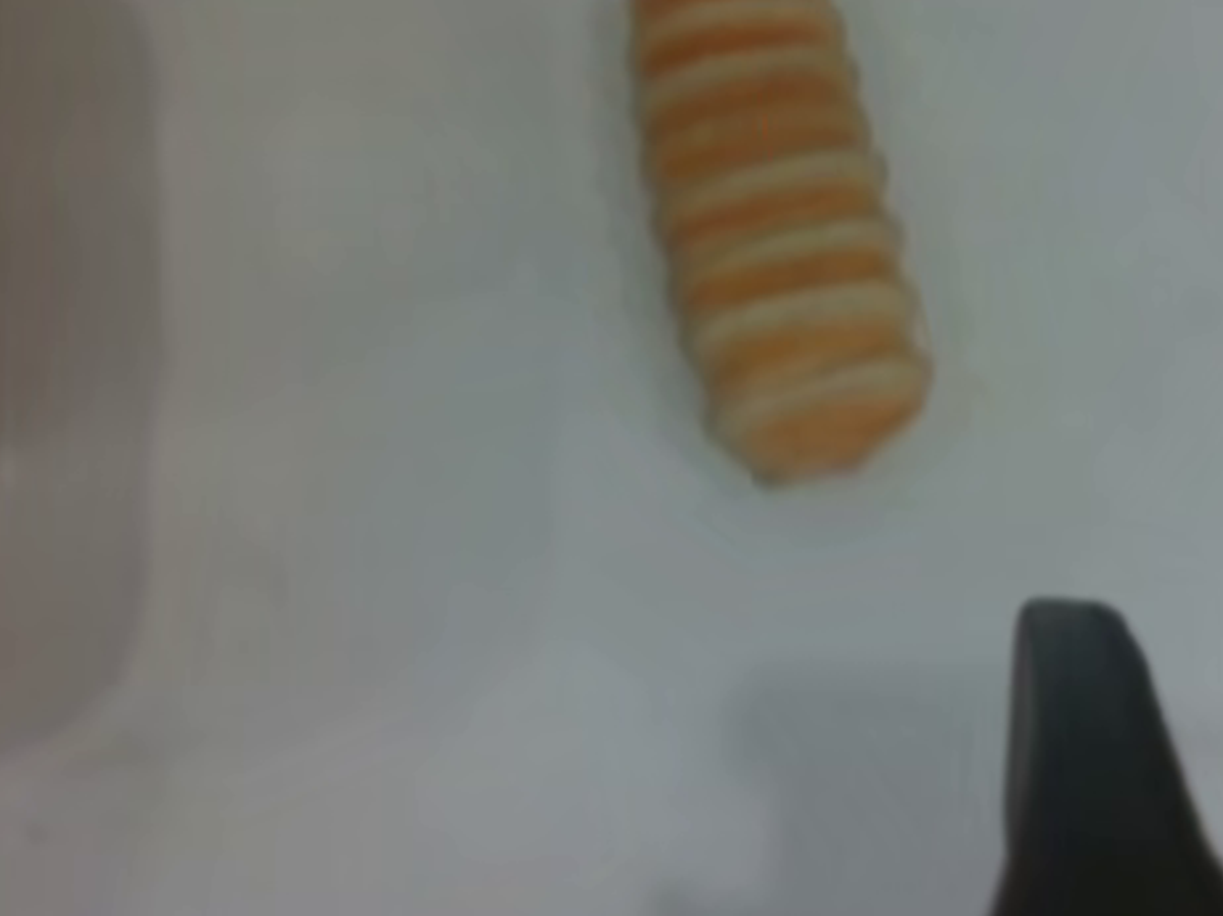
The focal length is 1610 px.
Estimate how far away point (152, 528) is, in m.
0.418
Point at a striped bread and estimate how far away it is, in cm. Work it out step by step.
Position in the image: (795, 303)
Opposite edges: (660, 235), (881, 179)
Span in the image = sqrt((881 - 660)**2 + (235 - 179)**2) = 228 px
True span ~ 6.0 cm
Depth = focal length * true span / span in the image = 1610 * 6.0 / 228 = 42.4 cm
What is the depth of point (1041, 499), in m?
0.441
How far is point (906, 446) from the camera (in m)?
0.441
